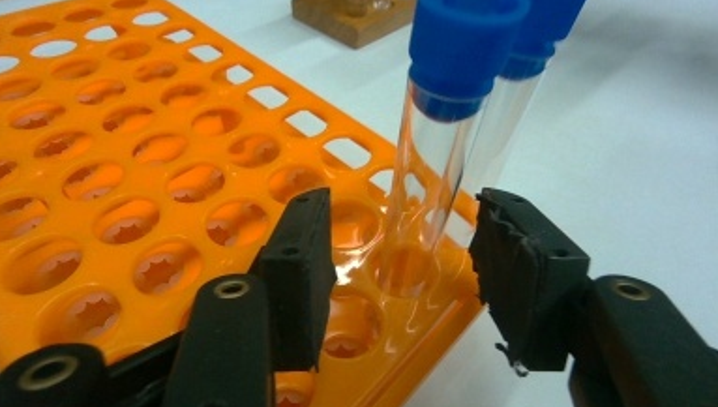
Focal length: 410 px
[request] In terms of distance from the camera, does pixel (435, 372) exceed pixel (227, 2)?
[reply] no
[request] Which one's nearer, pixel (276, 141) or pixel (546, 209)?
[reply] Pixel (276, 141) is closer to the camera.
[request] What's the range from the camera to pixel (514, 241) in centimetres?
[reply] Approximately 7.8 cm.
[request] the camera and pixel (407, 102) more than 11 cm apart?
[reply] no
[request] Camera-to-pixel (158, 334) range in centimetres?
[reply] Pixel (158, 334) sits about 9.8 cm away.
